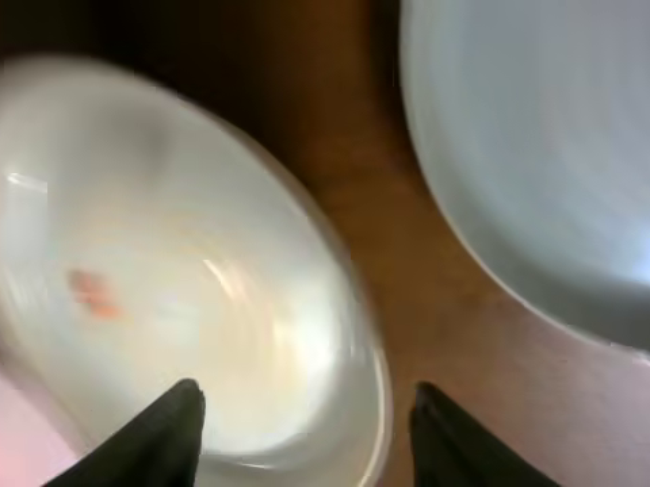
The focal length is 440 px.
Input: Guess how far the spot at pixel (627, 107) is from the lens. In inches, please. Tell me briefly.
Output: 5.2 inches from the camera.
Input: Checking: how far is the spot at pixel (605, 211) from my camera right now? In inches, please. Tell me briefly.
Output: Maybe 5.6 inches.
Input: Tell me which of the spot at pixel (538, 391) and the spot at pixel (471, 117) is more distant from the lens. Answer in a sentence.
Output: The more distant is the spot at pixel (538, 391).
Input: When you look at this photo, can you tell me which of the two, the spot at pixel (321, 58) or the spot at pixel (19, 232), is positioned farther away from the camera that took it? Answer in a sentence.
Output: It would be the spot at pixel (19, 232).
